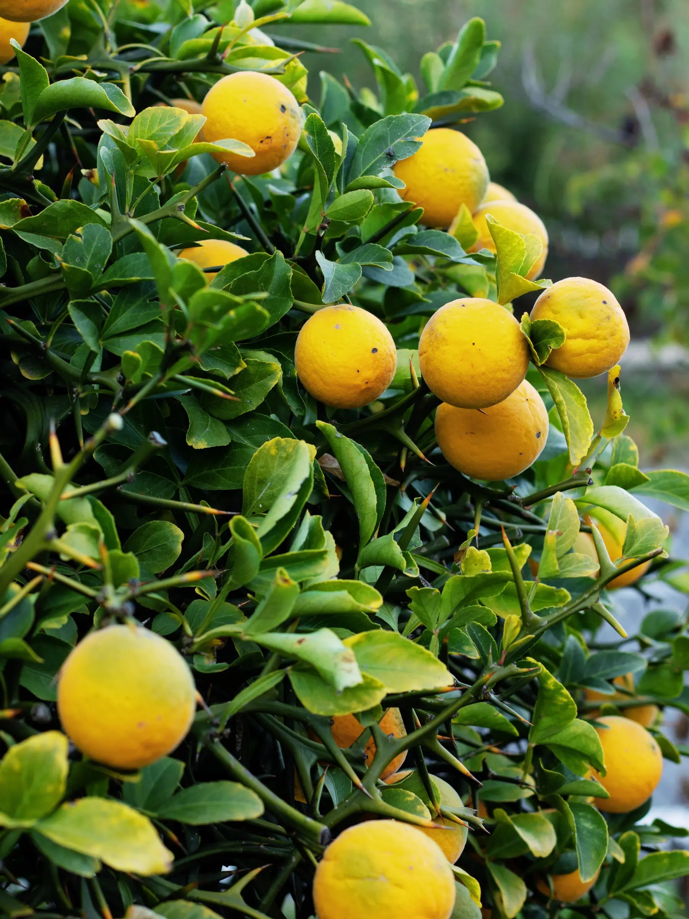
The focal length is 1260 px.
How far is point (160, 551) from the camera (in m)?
0.483
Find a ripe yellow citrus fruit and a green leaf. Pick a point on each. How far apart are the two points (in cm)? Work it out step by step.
Ripe yellow citrus fruit: pixel (125, 697), depth ≈ 37.4 cm
Green leaf: pixel (108, 835), depth ≈ 36.5 cm
Gap in the image plane ≈ 3.9 cm
Depth gap = 37.4 − 36.5 = 0.9 cm
Total distance = √(gap in the image plane² + depth gap²) = √(3.9² + 0.9²) = 4.0 cm
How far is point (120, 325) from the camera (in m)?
0.478
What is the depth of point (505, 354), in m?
0.492
